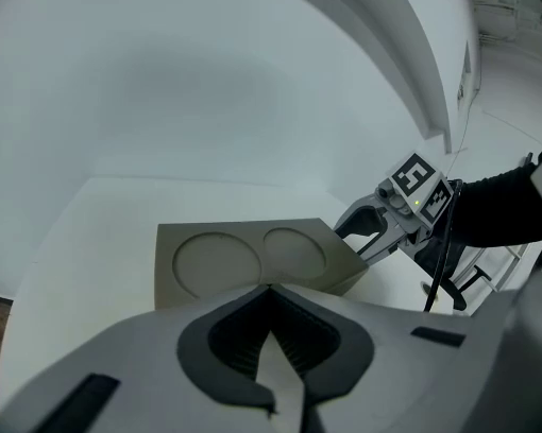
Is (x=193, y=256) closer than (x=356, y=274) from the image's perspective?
Yes

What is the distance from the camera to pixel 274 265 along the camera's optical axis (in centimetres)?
16.0

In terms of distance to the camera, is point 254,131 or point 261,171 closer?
point 254,131

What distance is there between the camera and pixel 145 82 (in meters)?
0.217

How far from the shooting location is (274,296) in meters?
0.100

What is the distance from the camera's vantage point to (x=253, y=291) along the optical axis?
0.099m

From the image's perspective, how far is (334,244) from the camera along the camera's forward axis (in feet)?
0.727

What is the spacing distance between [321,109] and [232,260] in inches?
20.66

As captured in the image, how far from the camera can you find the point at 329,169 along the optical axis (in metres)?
0.624

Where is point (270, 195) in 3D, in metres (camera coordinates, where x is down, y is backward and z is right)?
(-0.060, -0.462, -0.001)

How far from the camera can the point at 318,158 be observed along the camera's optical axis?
56.2 cm

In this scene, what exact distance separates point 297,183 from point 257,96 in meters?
0.329

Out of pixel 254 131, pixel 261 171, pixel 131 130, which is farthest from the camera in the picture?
pixel 261 171

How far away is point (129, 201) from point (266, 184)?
388 millimetres

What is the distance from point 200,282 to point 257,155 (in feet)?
1.313

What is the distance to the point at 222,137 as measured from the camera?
1.228 ft

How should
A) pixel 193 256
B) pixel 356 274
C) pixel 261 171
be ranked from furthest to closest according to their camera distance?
pixel 261 171, pixel 356 274, pixel 193 256

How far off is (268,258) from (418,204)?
0.198 metres

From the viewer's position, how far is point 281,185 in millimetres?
559

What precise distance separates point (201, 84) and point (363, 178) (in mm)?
843

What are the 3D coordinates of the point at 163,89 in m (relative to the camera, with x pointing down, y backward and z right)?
(-0.271, -0.246, -0.233)

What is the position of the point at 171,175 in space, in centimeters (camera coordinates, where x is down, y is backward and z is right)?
(-10.4, -36.9, -25.9)

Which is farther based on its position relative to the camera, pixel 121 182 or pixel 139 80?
pixel 121 182
